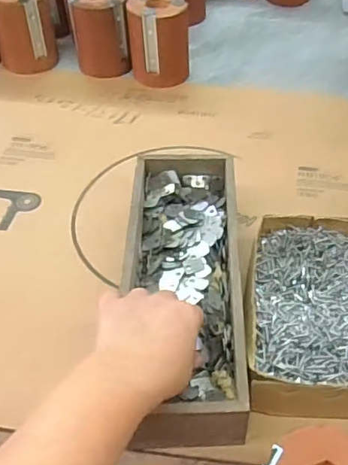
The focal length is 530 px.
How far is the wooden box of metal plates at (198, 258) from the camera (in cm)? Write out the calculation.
Opposite edges: (173, 154), (191, 447)
True span ~ 26.2 cm
Span in the image = sqrt((191 - 173)**2 + (447 - 154)**2) = 294 px
Distance from the camera = focal length * true span / span in the image = 530 * 26.2 / 294 = 47.2 cm
